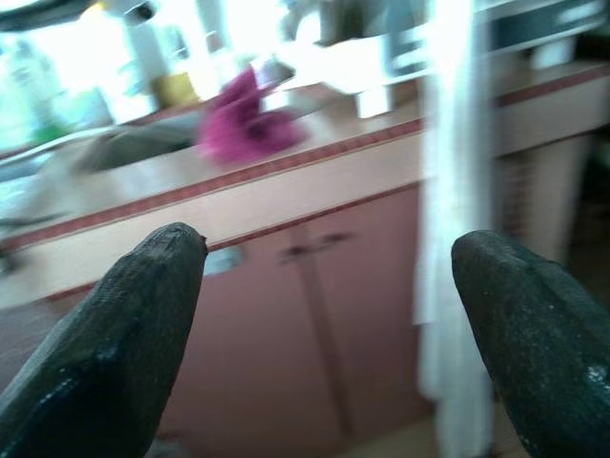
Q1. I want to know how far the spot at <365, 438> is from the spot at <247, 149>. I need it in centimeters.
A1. 76 cm

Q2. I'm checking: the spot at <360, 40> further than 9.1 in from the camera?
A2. Yes

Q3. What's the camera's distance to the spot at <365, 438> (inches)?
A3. 35 in

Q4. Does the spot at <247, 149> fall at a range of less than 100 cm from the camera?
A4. Yes

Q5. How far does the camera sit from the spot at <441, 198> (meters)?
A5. 0.52 m

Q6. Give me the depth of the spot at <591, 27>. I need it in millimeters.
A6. 497 mm

